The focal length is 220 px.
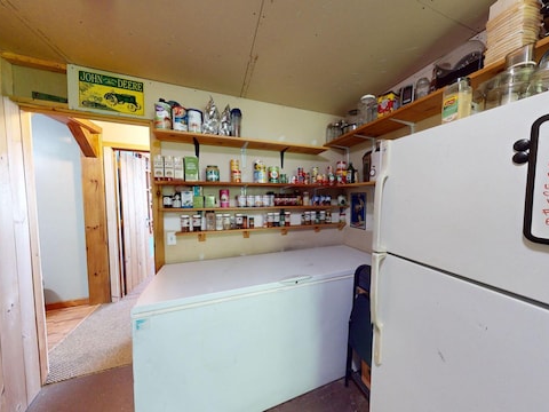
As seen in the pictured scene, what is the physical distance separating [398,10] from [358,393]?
224cm

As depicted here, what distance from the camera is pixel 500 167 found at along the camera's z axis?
49 cm

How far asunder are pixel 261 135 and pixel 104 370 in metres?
2.24

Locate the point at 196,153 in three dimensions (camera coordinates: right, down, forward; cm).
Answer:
(-60, -42, 186)

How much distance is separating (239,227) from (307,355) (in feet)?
3.49

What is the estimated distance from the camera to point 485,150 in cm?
53

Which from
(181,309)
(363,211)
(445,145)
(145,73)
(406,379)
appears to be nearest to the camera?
(445,145)

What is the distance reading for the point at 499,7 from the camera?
779 mm

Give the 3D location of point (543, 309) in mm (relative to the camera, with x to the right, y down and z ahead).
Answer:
(595, 227, 429)

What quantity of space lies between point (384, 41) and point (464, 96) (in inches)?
26.5

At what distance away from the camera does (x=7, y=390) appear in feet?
4.61

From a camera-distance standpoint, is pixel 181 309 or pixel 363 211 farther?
pixel 363 211

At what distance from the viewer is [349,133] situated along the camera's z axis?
5.74 ft

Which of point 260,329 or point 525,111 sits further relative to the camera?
point 260,329

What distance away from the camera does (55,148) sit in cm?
274

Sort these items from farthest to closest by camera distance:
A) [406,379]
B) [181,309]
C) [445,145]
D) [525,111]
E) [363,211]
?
[363,211] → [181,309] → [406,379] → [445,145] → [525,111]

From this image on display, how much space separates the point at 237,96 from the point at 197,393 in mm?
2050

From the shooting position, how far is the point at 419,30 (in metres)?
1.10

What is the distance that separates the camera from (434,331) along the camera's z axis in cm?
67

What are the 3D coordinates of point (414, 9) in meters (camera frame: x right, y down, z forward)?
(0.67, -0.92, 0.98)

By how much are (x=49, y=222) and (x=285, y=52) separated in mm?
3138

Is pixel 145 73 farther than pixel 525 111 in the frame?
Yes

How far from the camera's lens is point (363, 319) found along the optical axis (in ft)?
4.31
